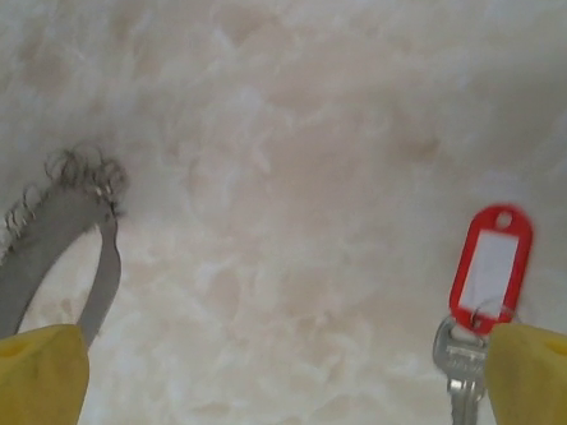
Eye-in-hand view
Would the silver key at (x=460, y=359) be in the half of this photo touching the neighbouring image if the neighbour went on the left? no
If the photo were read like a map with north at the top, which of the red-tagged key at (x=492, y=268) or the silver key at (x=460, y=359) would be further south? the silver key
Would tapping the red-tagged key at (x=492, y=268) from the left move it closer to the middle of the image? no
